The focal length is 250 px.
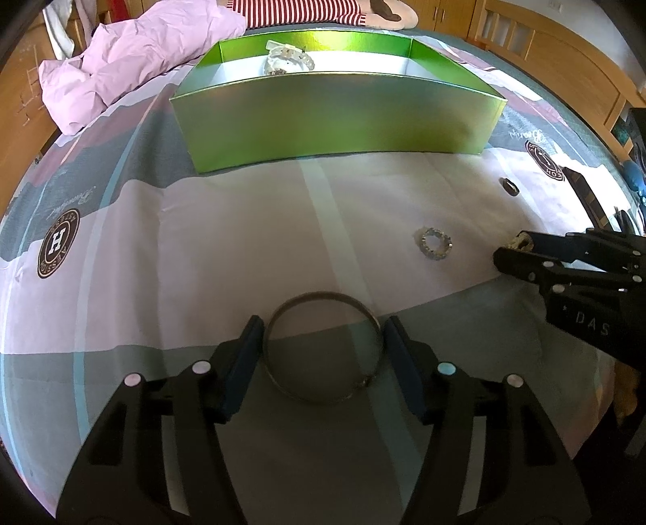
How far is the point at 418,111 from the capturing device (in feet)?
0.521

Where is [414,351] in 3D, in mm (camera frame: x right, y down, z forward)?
(35, 36, 86)

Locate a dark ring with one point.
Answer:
(509,186)

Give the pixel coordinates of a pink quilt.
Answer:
(133, 60)

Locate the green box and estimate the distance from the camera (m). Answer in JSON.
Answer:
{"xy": [335, 121], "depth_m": 0.161}

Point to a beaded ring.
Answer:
[434, 244]

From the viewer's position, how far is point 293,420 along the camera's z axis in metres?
0.099

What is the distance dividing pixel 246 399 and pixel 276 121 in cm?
17.1

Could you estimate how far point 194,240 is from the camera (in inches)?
5.77

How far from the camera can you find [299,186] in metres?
0.170

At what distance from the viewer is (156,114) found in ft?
0.753

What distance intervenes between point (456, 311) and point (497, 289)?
1.57 inches

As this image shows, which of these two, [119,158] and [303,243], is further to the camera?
[119,158]

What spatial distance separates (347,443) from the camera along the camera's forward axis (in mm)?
94

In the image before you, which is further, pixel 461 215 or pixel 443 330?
pixel 461 215

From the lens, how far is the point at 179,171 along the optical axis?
0.179 meters

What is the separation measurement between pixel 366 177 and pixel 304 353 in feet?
0.425

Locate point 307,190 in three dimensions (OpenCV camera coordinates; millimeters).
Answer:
(-11, -46, 169)

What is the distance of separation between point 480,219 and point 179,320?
21.8 centimetres

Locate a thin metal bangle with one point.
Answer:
[323, 297]

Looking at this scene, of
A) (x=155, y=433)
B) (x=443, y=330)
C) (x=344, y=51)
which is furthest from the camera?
(x=344, y=51)

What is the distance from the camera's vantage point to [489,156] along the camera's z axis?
20.8 cm
